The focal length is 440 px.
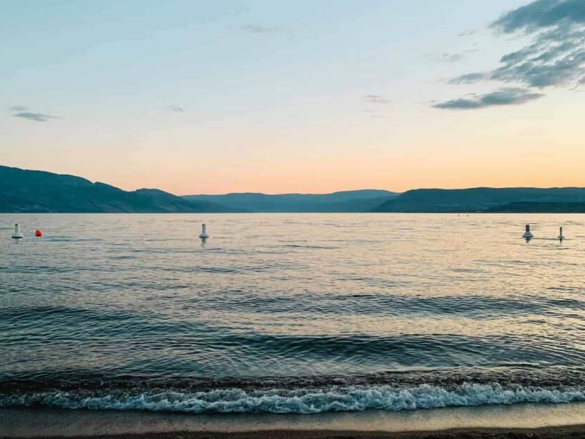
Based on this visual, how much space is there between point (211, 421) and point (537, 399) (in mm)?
8210

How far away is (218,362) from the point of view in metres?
14.4

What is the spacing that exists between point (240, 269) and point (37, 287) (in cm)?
1475

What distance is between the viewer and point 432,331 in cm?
1761

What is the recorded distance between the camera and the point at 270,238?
80.1 m

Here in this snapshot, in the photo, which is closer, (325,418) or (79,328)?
(325,418)

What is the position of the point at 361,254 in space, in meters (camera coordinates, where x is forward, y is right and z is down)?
(50.95, 8.08, 4.08)

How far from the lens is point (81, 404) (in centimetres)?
1152

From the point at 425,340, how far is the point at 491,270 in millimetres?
22862

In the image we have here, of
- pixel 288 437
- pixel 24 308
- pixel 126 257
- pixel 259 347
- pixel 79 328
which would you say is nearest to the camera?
pixel 288 437

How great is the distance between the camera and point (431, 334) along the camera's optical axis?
1720 cm

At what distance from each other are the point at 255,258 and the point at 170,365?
106ft

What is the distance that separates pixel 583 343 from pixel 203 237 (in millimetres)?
66045

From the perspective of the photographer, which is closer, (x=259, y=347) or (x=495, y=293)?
(x=259, y=347)

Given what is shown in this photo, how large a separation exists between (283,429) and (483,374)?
21.4ft

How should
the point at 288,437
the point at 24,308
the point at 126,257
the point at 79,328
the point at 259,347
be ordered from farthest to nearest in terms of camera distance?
1. the point at 126,257
2. the point at 24,308
3. the point at 79,328
4. the point at 259,347
5. the point at 288,437

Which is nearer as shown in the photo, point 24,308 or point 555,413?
point 555,413

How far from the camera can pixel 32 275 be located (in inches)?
1331

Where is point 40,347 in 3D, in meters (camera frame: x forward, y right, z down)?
(16.48, -8.98, 4.57)

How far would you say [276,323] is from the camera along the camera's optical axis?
63.7 ft

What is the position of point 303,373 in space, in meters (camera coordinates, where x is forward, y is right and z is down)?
(13.38, 0.34, 4.64)

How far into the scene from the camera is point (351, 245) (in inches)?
2567

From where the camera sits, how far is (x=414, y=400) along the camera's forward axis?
36.4 ft
